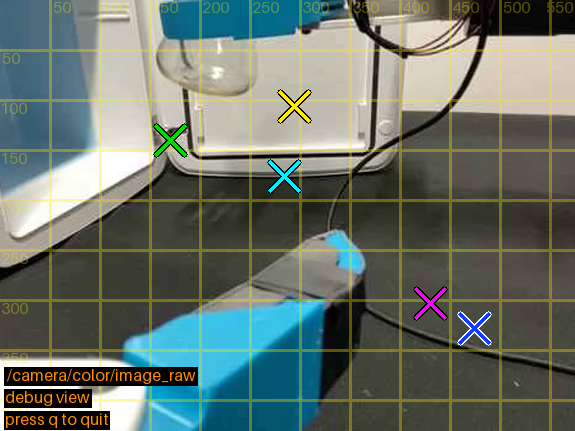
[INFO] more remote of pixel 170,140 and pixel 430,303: pixel 170,140
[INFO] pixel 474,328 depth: 37 cm
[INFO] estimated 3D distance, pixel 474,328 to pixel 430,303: 3 cm
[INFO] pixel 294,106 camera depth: 60 cm
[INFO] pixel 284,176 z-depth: 63 cm
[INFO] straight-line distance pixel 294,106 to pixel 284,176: 8 cm
